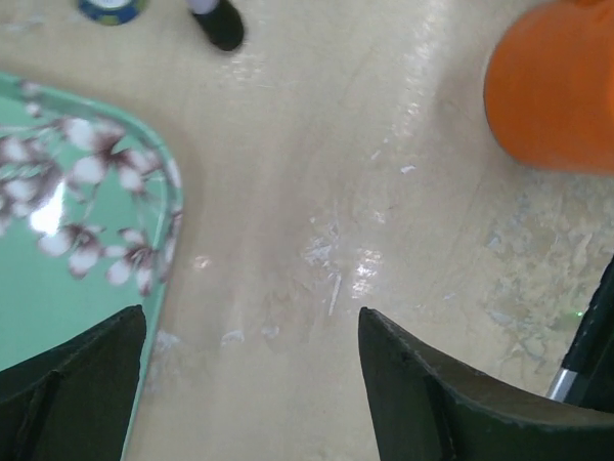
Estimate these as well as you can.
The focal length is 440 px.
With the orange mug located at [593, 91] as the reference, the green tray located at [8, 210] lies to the left in the picture.
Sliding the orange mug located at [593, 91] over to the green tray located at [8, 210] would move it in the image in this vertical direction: down.
